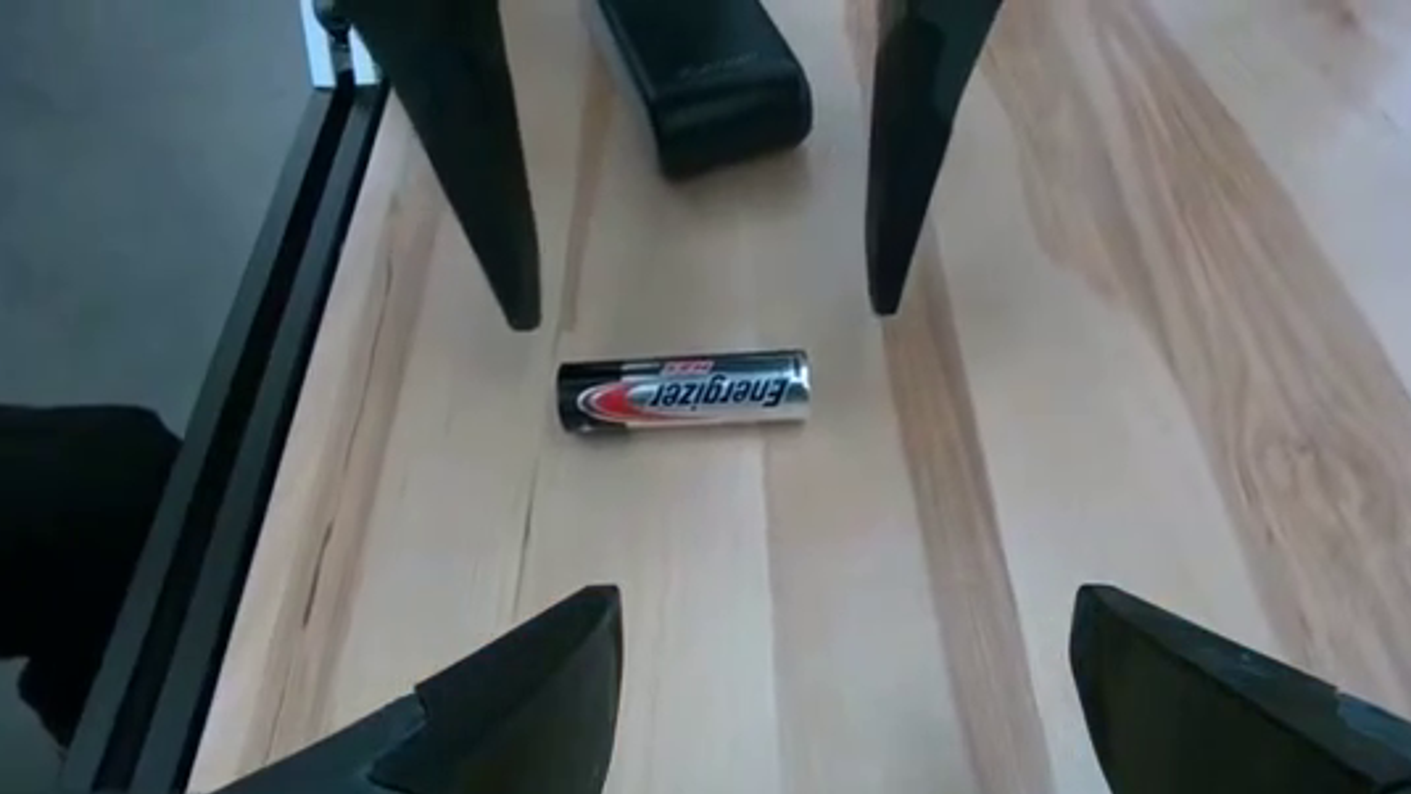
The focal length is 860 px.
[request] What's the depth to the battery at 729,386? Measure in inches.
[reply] Estimated at 6.7 inches.
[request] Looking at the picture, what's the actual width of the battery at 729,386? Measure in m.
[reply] Around 0.014 meters, I'd say.
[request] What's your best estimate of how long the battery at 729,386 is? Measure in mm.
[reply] My estimate is 50 millimeters.
